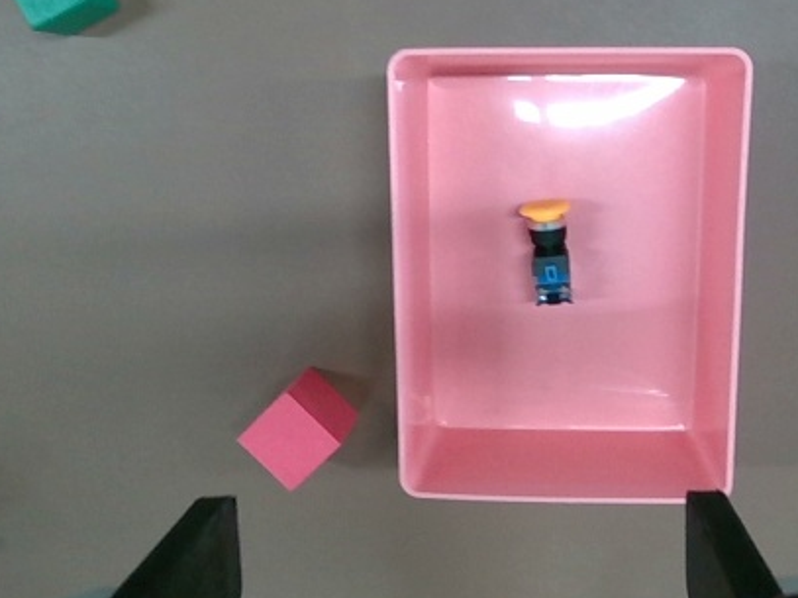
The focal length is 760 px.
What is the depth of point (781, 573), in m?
0.66
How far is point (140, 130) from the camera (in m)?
0.62
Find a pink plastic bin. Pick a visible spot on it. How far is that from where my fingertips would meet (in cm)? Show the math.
Where the fingertips would meet: at (462, 506), depth: about 16.4 cm
Pink plastic bin: at (597, 398), depth: about 63.7 cm
Forward = object depth - fingertip depth = 63.7 - 16.4 = 47.3 cm
Right of the fingertips: about 8.2 cm
Down from the fingertips: about 8.2 cm
Straight-line distance = sqrt(forward^2 + right^2 + down^2) = sqrt(47.3^2 + 8.2^2 + 8.2^2) = 48.7 cm
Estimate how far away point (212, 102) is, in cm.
61.3
